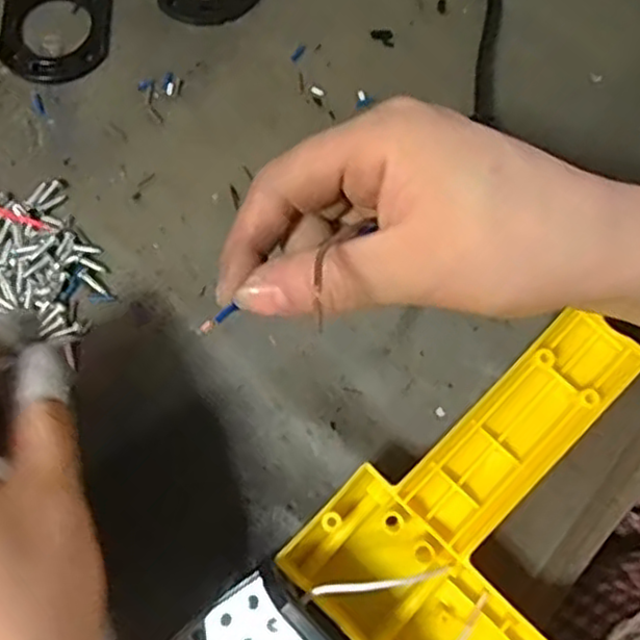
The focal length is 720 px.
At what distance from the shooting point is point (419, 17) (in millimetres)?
344

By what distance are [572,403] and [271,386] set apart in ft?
0.38

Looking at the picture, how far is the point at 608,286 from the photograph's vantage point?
0.682 ft

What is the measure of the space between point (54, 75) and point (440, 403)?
0.23 m

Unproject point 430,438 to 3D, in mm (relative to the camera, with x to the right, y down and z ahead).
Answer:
(44, 48, 292)

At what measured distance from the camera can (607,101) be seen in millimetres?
333

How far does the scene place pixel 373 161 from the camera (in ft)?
0.66

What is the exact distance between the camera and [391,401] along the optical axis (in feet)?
0.97

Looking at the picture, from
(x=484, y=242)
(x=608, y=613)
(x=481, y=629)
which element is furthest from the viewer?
(x=608, y=613)

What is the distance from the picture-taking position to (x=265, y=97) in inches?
12.97

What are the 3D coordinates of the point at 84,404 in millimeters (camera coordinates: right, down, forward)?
(-96, 34, 290)

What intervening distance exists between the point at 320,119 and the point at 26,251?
143 millimetres

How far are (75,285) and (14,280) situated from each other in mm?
25

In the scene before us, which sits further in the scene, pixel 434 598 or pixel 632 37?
pixel 632 37

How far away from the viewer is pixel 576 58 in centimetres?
34.1

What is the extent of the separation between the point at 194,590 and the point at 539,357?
15.6cm

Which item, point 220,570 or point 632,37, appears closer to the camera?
point 220,570

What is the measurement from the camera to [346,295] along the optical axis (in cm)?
20.5

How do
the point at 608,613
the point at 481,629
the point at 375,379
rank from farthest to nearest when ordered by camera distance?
the point at 608,613 → the point at 375,379 → the point at 481,629

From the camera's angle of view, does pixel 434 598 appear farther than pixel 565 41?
No

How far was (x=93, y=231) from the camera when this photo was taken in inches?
12.09

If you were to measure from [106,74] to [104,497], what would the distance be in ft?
0.63

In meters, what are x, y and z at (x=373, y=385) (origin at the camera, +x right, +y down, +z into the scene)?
(0.022, 0.027, 0.295)
